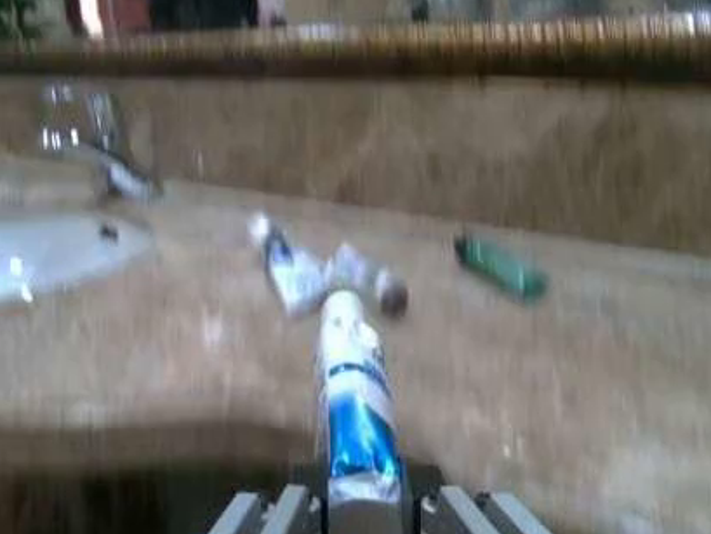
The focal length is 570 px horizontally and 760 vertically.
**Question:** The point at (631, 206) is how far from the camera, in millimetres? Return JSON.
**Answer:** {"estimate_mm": 601}

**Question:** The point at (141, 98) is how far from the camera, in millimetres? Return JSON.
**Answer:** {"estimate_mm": 937}

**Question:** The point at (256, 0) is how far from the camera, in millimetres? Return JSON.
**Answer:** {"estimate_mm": 1964}

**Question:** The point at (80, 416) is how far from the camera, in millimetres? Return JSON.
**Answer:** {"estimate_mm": 380}

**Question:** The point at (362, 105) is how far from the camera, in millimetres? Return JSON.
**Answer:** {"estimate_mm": 737}

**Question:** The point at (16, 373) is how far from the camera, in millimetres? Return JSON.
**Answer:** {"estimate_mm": 415}

